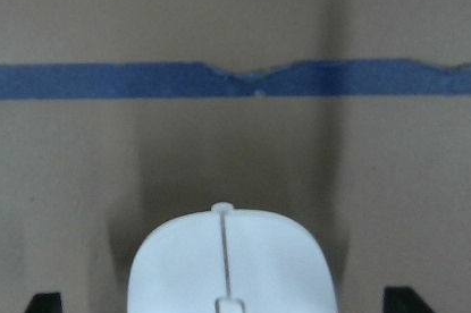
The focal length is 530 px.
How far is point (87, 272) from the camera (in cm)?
16.3
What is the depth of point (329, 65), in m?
0.14
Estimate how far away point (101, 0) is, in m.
0.14
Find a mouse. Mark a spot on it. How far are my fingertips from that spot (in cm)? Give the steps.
Where the fingertips would meet: pixel (219, 301), depth ≈ 16.0 cm
Mouse: pixel (232, 301), depth ≈ 13.9 cm
Forward = object depth - fingertip depth = 13.9 - 16.0 = -2.1 cm
Right of the fingertips ≈ 0.2 cm
Down from the fingertips ≈ -0.8 cm
Straight-line distance = √(forward² + right² + down²) = √((-2.1)² + 0.2² + (-0.8)²) = 2.3 cm
